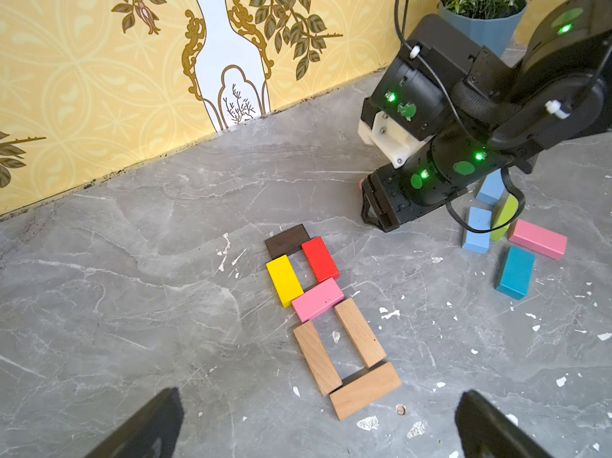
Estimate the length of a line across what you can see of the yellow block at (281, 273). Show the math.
Actual size ≈ 5.7 cm
Endpoints: (275, 259), (293, 299)
Size in pixels = √((293 - 275)² + (299 - 259)²) = 44 px
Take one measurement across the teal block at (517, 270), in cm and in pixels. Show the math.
Actual size ≈ 6.1 cm
Endpoints: (509, 295), (524, 250)
Size in pixels = √((524 - 509)² + (295 - 250)²) = 47 px
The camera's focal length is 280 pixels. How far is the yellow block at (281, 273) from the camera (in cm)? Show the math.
Distance = focal length × actual size / size in pixels = 280 × 5.7 / 44 = 36.3 cm
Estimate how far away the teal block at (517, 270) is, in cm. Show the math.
Distance = focal length × actual size / size in pixels = 280 × 6.1 / 47 = 36.3 cm
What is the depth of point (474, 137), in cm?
19.6
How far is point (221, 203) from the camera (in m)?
0.46
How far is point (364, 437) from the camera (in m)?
0.29
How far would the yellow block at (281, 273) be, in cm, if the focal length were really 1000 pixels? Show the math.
Distance = focal length × actual size / size in pixels = 1000 × 5.7 / 44 = 129.5 cm
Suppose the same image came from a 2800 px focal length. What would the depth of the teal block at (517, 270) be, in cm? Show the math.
Distance = focal length × actual size / size in pixels = 2800 × 6.1 / 47 = 363.4 cm
